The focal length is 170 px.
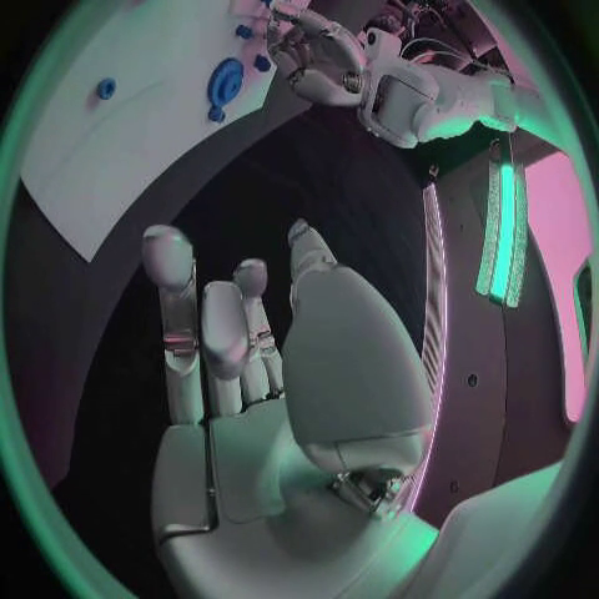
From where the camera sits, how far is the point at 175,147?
0.16 metres

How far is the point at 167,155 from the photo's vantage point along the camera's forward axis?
0.15 metres

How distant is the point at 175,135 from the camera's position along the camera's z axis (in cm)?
14.4
